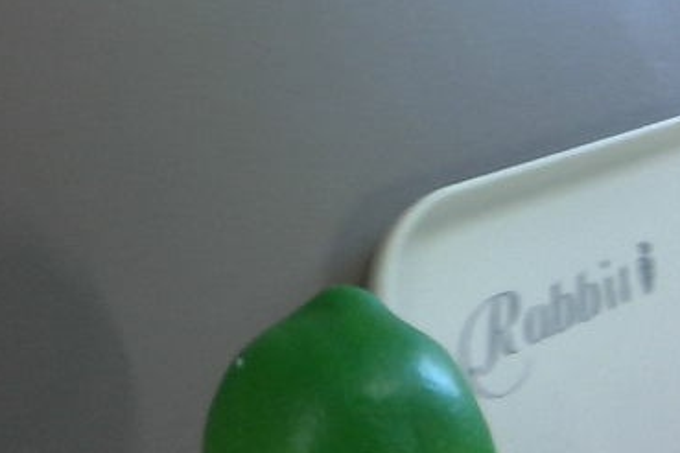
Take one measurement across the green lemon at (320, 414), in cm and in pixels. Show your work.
Actual span ≈ 4.6 cm
Opposite edges: (209, 414), (480, 414)
Span in pixels = 480 - 209 = 271 px
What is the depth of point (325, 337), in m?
0.147
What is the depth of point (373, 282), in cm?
24.9
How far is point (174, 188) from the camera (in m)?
0.237
